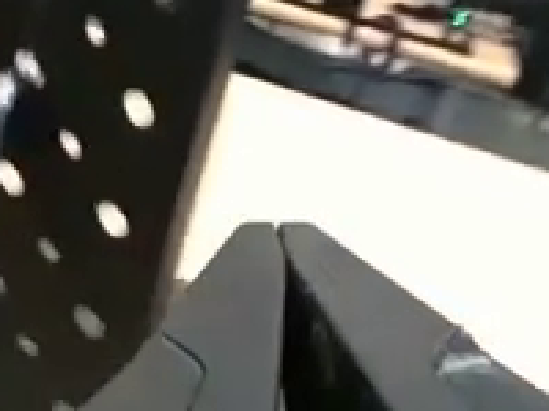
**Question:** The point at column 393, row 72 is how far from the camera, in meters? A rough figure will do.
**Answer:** 2.34 m.

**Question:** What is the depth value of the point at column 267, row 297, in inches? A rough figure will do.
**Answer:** 3 in.

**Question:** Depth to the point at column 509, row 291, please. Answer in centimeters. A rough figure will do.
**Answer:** 114 cm.

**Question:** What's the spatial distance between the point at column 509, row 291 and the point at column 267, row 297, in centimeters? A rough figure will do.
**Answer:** 109 cm.

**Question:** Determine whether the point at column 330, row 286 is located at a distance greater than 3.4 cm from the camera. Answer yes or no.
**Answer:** Yes.

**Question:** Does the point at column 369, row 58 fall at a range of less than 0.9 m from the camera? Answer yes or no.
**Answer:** No.

